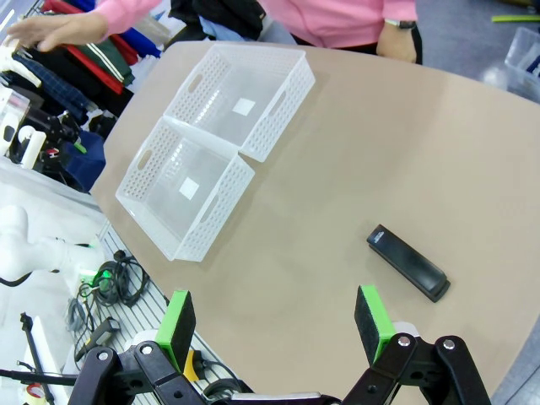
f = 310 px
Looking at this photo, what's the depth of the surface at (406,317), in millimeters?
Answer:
Approx. 345 mm.
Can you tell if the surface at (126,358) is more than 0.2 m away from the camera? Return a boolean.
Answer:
False
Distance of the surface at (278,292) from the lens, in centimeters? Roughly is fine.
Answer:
Approx. 45 cm.
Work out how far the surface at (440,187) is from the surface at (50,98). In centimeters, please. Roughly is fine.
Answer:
Approx. 209 cm.
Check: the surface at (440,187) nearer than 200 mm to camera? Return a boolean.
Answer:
False
